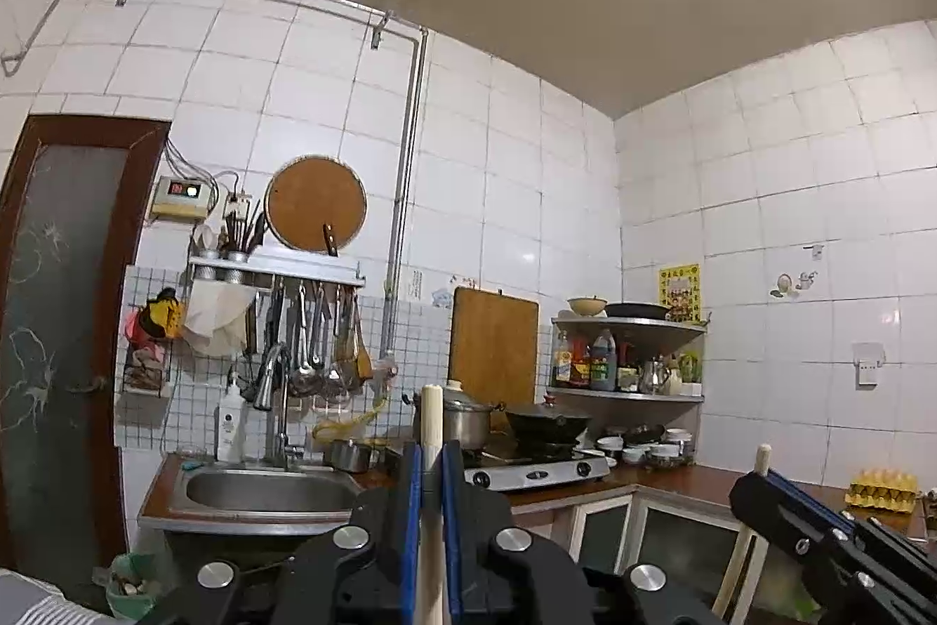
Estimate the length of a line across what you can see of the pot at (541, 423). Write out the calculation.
True size: about 27.5 cm
Edge pixels: (509, 423), (588, 423)
Apparent size = 588 - 509 = 79 px
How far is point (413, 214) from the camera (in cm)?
161.0
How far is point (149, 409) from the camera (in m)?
1.176
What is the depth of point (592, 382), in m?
1.833
